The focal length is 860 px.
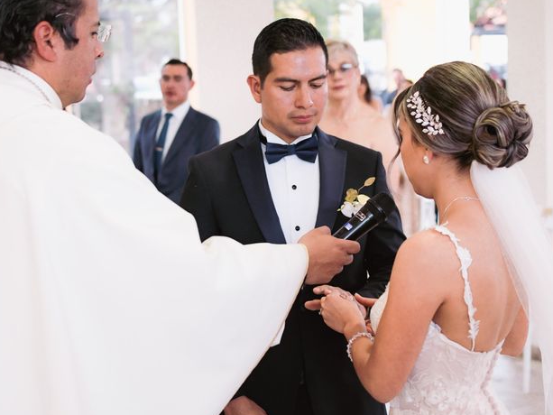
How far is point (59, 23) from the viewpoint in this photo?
2.15 metres

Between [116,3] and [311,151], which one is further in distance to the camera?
[116,3]

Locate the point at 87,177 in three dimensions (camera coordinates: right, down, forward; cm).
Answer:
(-45, -7, 203)

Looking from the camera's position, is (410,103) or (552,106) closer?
(410,103)

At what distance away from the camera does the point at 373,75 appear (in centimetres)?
1349

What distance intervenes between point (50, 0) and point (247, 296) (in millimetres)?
882

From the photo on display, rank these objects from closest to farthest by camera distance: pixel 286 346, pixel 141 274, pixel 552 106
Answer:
1. pixel 141 274
2. pixel 286 346
3. pixel 552 106

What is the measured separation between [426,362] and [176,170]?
192 inches

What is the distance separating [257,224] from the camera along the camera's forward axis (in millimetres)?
2666

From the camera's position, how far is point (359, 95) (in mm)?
8196

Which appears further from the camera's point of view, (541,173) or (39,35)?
(541,173)

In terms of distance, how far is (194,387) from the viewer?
2101 millimetres

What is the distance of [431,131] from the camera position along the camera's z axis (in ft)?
7.28

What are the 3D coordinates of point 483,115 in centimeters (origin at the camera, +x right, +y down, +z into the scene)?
(52, -23, 216)

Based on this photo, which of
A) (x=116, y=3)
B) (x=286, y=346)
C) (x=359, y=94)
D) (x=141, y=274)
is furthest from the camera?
(x=116, y=3)

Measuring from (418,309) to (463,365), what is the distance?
273mm

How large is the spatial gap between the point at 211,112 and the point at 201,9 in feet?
2.63

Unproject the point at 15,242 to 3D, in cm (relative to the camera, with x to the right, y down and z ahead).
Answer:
(-61, 8, 201)

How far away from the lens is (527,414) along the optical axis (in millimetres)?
5263

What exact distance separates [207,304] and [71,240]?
0.36m

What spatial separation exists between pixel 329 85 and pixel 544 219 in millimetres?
1827

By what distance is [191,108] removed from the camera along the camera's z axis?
6931mm

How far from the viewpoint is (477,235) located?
224cm
